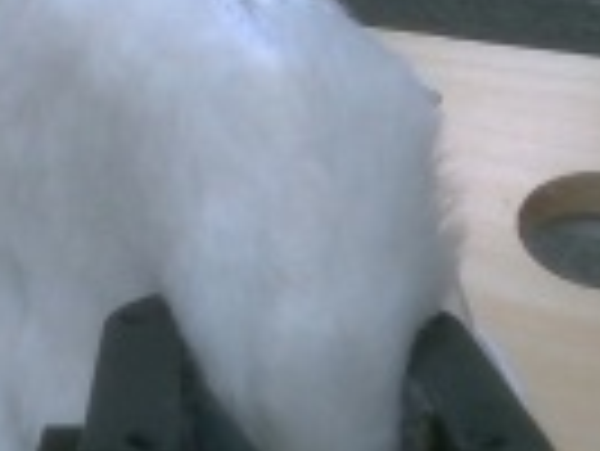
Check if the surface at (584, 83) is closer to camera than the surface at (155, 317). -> no
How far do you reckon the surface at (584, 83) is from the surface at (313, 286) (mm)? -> 293 millimetres
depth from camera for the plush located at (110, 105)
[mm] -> 91 millimetres
